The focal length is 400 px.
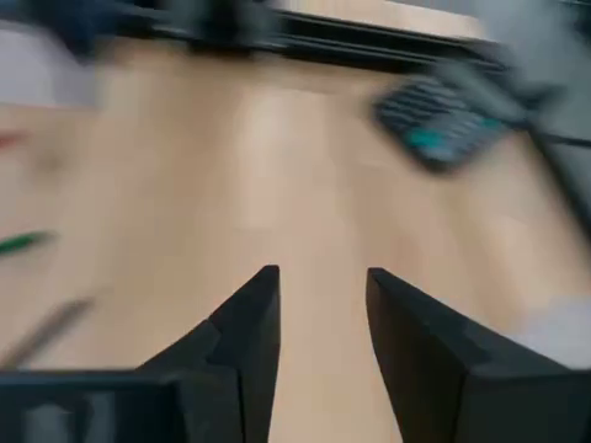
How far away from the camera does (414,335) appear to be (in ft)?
0.242

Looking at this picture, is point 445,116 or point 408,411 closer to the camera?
point 408,411

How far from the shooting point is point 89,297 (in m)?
0.266

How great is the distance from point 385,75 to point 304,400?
1.308 feet

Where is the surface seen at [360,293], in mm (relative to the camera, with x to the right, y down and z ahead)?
(50, 56, 310)

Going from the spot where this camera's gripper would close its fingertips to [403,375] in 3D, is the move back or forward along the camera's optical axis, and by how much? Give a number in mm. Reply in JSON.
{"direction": "back", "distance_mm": 29}

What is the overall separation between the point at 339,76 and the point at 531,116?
0.221 meters

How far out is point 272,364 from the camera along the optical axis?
8.8cm

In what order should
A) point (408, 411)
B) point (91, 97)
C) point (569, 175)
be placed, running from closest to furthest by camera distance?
point (408, 411), point (91, 97), point (569, 175)

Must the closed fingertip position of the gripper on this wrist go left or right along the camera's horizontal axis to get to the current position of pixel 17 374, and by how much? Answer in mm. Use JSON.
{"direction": "left", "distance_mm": 34}

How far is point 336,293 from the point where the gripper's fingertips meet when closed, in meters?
0.201

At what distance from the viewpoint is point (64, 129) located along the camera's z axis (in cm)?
34.6

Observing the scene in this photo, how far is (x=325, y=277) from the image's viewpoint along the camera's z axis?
1.022ft

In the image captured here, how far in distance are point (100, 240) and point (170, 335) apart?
9.2cm

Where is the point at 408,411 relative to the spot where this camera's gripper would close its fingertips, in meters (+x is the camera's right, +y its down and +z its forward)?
(0.013, 0.020, -0.030)

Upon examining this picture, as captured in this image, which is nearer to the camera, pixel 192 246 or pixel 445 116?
pixel 192 246

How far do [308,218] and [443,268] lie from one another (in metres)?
0.123

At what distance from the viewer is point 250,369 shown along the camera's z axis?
0.067 meters

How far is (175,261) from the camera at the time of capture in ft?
0.966

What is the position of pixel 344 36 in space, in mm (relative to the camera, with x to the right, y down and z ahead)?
(62, -235, 501)

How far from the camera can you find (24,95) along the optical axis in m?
0.361

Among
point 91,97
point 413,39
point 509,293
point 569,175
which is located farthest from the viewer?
point 413,39

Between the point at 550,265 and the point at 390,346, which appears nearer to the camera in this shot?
the point at 390,346

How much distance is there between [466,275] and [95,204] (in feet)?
1.018

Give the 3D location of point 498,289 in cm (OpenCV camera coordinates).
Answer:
(17.2, 5.8, 33.8)

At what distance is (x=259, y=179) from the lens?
1.172 feet

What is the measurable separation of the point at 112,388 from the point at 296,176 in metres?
0.339
